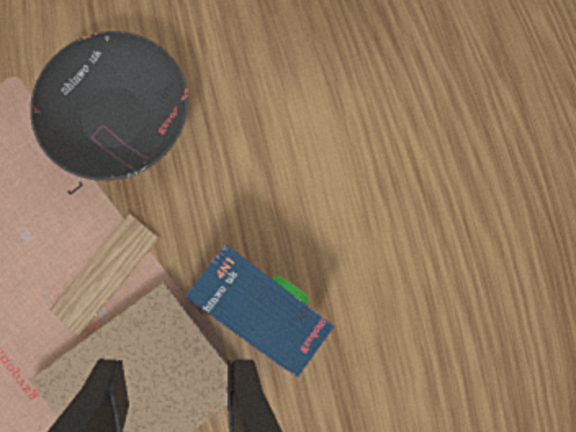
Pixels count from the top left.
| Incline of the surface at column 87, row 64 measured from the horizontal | 40 degrees |
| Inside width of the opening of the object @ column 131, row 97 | 12 cm |
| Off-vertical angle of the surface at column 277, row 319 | 90 degrees |
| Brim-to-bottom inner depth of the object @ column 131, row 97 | 3 cm |
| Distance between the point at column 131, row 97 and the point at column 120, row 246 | 13 cm |
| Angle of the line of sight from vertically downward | 15 degrees |
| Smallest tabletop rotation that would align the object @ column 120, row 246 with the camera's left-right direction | 52 degrees |
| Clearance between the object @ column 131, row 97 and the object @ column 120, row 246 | 3 cm |
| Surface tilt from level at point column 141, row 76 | 34 degrees |
